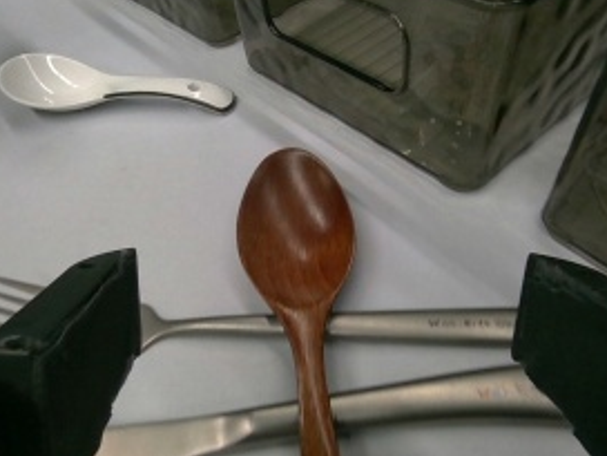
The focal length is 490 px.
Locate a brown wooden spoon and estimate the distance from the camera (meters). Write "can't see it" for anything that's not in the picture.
x=297, y=226, 0.165 meters
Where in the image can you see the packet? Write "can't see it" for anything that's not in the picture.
can't see it
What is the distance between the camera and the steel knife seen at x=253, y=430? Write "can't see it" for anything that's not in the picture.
0.139 meters
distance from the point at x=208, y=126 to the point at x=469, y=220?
0.131 meters
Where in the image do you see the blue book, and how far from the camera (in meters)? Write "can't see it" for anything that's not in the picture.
can't see it
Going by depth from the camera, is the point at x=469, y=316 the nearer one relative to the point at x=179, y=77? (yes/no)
Yes
